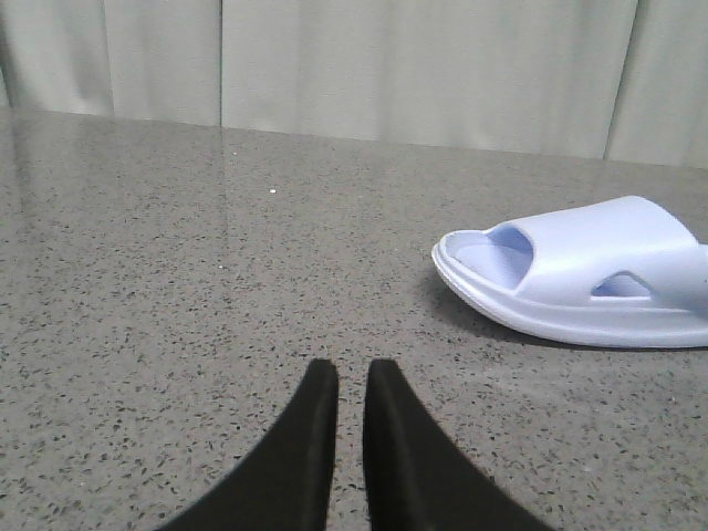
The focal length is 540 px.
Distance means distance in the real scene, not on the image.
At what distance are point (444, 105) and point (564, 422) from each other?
1.451 ft

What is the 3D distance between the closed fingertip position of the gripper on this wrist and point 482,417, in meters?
0.130

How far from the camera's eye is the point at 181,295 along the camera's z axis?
295 mm

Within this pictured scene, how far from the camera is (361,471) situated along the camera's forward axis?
198mm

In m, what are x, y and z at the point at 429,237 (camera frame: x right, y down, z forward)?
(0.054, -0.005, 0.392)

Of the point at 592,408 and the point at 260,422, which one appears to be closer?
the point at 260,422

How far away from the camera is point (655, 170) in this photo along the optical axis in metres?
0.601

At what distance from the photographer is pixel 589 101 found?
602 millimetres

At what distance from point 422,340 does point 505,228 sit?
0.098 m

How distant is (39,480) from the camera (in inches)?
7.23

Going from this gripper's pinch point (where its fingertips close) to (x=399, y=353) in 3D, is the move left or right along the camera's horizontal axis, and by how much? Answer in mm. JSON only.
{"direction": "right", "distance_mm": 22}

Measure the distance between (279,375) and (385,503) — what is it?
0.165 meters

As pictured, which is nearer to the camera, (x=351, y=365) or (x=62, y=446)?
(x=62, y=446)

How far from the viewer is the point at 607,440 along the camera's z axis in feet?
0.732

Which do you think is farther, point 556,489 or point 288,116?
point 288,116

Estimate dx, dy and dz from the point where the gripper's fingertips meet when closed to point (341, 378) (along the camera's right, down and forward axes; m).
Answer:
(-0.006, 0.027, 0.127)

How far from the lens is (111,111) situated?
61.4cm

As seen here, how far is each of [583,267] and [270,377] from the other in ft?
0.526

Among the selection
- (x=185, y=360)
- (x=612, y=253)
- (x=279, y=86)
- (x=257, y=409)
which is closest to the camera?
(x=257, y=409)

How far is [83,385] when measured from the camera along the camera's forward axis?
0.742 ft

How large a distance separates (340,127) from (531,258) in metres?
0.365

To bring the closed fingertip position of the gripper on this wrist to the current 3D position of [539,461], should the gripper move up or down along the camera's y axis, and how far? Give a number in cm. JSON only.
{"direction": "down", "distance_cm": 5.0}

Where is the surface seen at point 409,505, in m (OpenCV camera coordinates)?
(0.007, 0.031, 0.066)

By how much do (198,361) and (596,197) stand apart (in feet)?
1.310

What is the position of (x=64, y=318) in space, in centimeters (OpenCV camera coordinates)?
(-14.1, 3.6, 26.8)

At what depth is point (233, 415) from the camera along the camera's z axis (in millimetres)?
218

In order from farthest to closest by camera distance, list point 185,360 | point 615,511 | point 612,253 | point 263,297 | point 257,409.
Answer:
point 263,297 → point 612,253 → point 185,360 → point 257,409 → point 615,511
